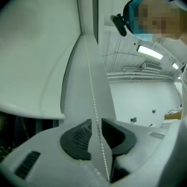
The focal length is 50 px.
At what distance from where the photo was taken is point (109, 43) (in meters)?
0.986

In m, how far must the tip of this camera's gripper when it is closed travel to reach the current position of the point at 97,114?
0.086

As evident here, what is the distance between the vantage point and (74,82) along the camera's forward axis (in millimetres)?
250

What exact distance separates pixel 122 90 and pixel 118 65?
0.867 metres

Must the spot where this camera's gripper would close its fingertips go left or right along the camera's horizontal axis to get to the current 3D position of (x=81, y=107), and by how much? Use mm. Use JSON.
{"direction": "left", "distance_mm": 58}

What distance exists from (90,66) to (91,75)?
0.071 m

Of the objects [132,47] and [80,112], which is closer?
[80,112]

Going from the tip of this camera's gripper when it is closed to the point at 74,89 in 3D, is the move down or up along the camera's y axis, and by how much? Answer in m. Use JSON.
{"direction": "up", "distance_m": 0.069}

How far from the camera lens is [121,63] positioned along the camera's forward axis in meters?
1.537

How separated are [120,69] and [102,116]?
208.6 cm

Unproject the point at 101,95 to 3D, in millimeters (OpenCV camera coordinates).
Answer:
(34, 8, 222)

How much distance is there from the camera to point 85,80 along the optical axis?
0.253 metres

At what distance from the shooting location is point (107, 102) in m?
0.209

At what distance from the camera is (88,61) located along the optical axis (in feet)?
0.998

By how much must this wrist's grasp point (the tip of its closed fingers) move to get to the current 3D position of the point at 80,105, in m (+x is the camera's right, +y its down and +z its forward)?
(-0.060, -0.004, 0.099)

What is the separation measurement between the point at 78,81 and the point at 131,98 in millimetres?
1978

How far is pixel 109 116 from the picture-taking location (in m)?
0.188

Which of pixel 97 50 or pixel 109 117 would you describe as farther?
pixel 97 50

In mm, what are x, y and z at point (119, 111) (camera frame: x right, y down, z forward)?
(779, 540, 1535)

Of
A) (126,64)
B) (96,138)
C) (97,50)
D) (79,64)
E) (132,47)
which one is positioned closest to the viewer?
(96,138)

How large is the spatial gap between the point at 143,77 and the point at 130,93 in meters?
0.897

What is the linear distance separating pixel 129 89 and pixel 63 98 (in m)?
2.150

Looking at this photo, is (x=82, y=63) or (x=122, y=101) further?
(x=122, y=101)

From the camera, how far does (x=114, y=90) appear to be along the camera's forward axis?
5.921 feet

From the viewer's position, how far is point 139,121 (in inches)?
52.71

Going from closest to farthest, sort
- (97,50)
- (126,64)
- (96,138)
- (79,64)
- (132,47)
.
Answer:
(96,138)
(79,64)
(97,50)
(132,47)
(126,64)

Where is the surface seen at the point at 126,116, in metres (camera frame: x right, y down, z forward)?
(1.003, 0.710, 1.453)
